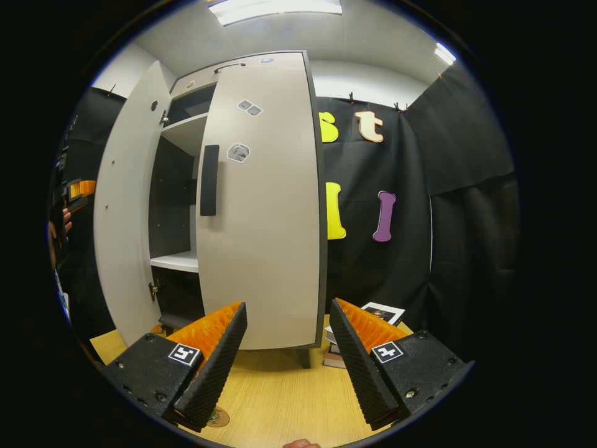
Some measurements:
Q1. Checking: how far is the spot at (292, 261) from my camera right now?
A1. about 31.8 centimeters

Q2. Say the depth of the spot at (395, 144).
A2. about 83.7 centimeters

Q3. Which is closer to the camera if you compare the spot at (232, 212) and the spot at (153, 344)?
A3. the spot at (153, 344)

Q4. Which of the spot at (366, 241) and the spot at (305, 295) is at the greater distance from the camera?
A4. the spot at (366, 241)

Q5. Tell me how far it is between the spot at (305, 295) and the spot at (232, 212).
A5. about 20.9 centimeters

